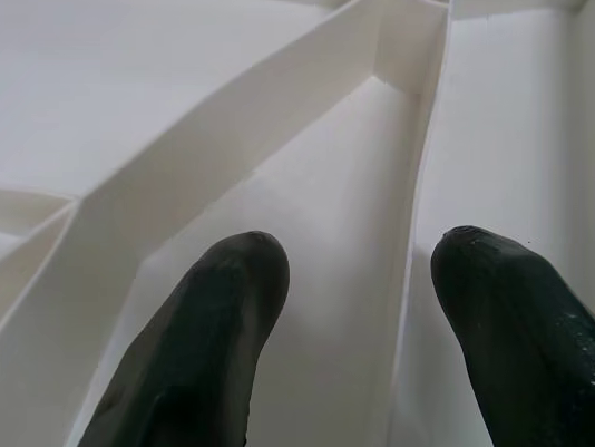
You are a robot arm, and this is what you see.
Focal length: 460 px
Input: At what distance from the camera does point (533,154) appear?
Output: From where the picture was taken, point (533,154) is about 14.4 centimetres away.
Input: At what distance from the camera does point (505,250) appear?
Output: From where the picture was taken, point (505,250) is about 7.8 centimetres away.
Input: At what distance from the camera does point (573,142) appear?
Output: From where the picture was taken, point (573,142) is about 14.3 centimetres away.
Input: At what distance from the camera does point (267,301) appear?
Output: From where the picture was taken, point (267,301) is about 8.5 centimetres away.
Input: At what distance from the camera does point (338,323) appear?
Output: From where the picture was taken, point (338,323) is about 11.9 centimetres away.
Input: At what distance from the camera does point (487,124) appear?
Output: From where the picture was taken, point (487,124) is about 15.2 centimetres away.
